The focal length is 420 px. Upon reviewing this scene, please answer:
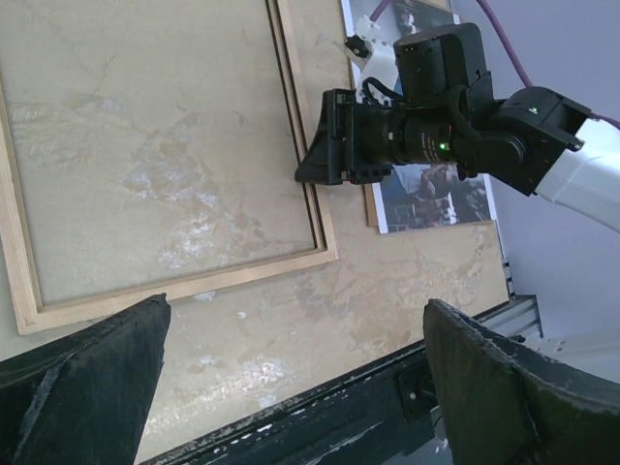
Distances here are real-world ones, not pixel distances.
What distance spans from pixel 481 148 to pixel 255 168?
0.261 m

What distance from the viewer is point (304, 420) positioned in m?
0.491

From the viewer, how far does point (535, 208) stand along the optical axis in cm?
76.9

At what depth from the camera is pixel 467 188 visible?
728 millimetres

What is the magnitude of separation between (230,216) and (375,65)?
227 mm

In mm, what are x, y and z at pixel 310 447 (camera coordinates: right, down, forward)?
(1, 254, 489)

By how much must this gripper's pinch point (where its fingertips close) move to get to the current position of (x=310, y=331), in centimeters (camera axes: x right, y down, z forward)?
(0.5, 9.6, 36.2)

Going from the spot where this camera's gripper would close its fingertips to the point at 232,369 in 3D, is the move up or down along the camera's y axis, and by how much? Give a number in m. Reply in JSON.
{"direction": "down", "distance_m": 0.122}

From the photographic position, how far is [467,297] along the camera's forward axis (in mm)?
690

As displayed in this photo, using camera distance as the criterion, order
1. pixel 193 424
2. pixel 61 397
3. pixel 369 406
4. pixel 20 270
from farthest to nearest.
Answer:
1. pixel 369 406
2. pixel 193 424
3. pixel 20 270
4. pixel 61 397

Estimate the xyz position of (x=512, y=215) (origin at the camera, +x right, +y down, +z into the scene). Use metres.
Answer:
(0.400, -0.033, 0.807)

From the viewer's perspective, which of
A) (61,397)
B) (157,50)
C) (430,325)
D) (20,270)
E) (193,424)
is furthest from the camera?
(157,50)

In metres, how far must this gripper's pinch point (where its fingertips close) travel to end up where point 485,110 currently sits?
0.295

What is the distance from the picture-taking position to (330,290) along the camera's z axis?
536mm

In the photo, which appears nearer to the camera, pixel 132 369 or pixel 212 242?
pixel 132 369

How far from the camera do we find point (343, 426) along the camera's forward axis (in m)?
0.518

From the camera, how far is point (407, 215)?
0.628 metres

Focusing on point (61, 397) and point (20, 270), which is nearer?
point (61, 397)

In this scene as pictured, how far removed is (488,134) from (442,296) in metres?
0.366

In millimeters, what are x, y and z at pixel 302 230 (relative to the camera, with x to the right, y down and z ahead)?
(-9, -3, 524)

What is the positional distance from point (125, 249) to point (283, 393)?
23.6 centimetres

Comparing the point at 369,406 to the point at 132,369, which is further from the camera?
the point at 369,406

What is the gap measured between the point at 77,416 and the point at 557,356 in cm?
48.3

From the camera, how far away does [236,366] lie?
1.483 feet

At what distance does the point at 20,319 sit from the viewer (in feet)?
1.142

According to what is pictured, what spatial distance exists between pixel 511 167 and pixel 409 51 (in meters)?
0.128

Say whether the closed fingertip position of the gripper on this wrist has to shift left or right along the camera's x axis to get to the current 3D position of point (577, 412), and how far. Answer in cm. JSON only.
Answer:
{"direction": "right", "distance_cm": 4.4}
